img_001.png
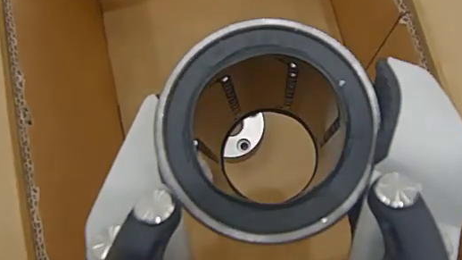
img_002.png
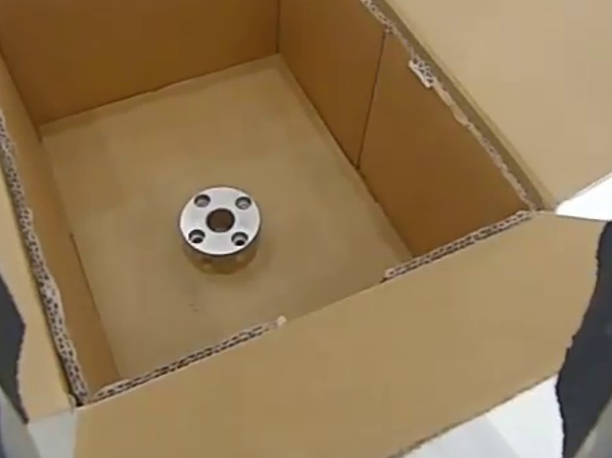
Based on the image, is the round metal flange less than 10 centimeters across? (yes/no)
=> yes
